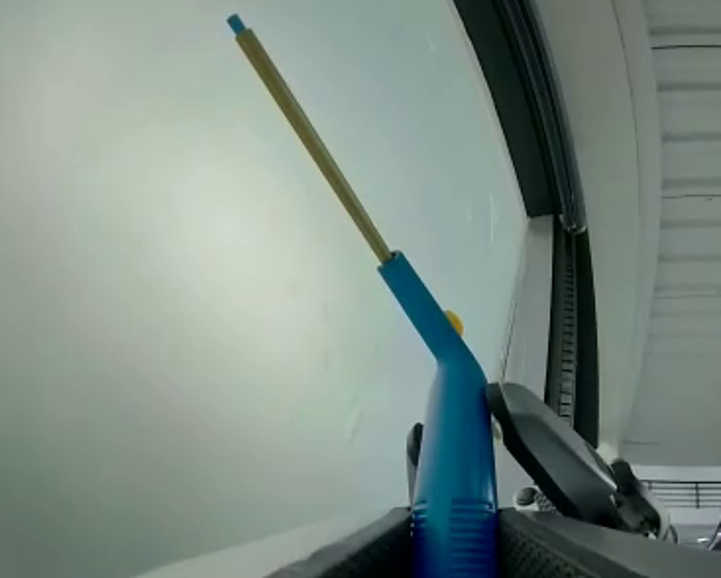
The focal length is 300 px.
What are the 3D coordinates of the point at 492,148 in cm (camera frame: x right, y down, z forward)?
(19.3, -23.4, 44.2)

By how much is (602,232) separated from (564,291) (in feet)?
3.609

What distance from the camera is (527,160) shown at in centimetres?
50.1

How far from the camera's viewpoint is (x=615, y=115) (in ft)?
2.723

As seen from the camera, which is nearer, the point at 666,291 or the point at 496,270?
the point at 496,270

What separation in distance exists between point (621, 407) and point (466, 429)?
9.189 feet

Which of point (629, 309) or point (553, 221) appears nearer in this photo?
point (553, 221)

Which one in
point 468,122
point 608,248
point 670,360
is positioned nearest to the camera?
point 468,122

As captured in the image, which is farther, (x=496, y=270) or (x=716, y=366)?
(x=716, y=366)

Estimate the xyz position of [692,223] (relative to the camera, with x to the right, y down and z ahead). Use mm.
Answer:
(1654, -494, 979)

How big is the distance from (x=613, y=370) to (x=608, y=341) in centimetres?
35.3

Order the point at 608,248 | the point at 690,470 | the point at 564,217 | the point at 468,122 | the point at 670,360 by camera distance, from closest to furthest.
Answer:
1. the point at 468,122
2. the point at 564,217
3. the point at 608,248
4. the point at 670,360
5. the point at 690,470

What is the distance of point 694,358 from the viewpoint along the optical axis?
1.295 meters

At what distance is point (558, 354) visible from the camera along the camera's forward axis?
12.34 inches

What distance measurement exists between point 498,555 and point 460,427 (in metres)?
0.047

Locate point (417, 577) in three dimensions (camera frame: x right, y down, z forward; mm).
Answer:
(11, 86, 63)

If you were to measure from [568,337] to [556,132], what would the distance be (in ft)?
1.160

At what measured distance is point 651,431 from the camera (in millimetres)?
1925

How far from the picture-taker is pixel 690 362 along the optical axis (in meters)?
1.329

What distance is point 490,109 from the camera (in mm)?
458

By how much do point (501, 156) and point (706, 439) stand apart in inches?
160.64

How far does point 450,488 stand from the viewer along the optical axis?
0.079 metres

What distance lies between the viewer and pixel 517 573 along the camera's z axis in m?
0.051
